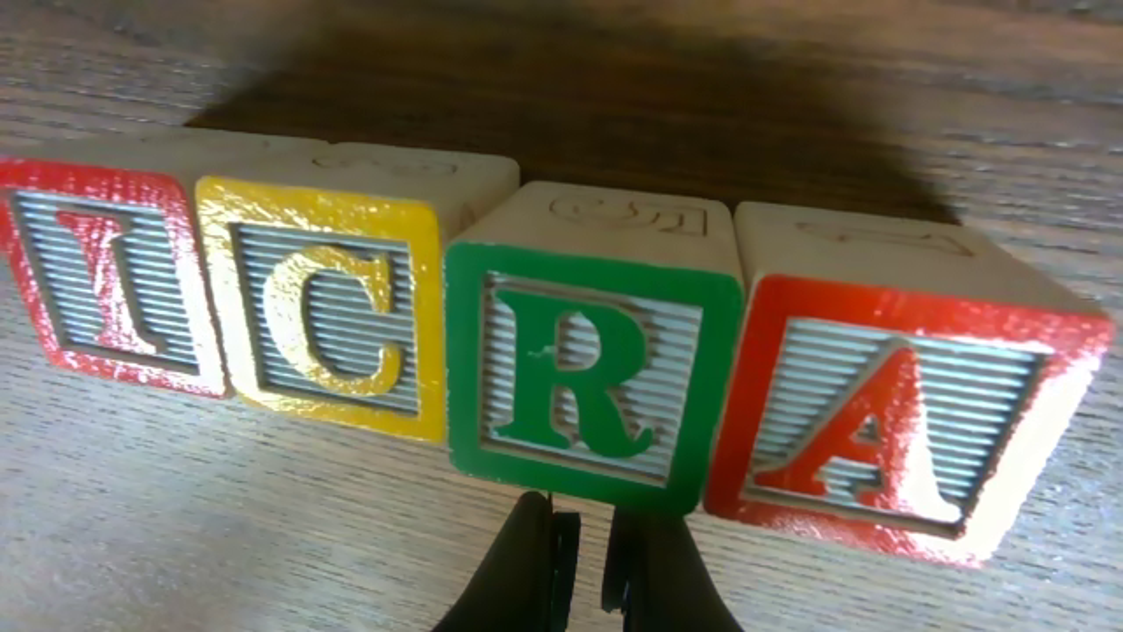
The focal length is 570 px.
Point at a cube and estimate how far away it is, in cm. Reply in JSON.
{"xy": [99, 243], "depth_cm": 7.0}
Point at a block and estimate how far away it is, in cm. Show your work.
Location: (593, 299)
Endpoints: (448, 326), (730, 361)
Size in the image = √((730 - 448)² + (361 - 326)²) = 284 px
Actual size ≈ 3.0 cm
Depth = focal length · actual size / size in the image = 570 · 3.0 / 284 = 6.0 cm
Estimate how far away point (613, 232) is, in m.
0.062
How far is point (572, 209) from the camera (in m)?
0.070
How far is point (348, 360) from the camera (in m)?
0.069
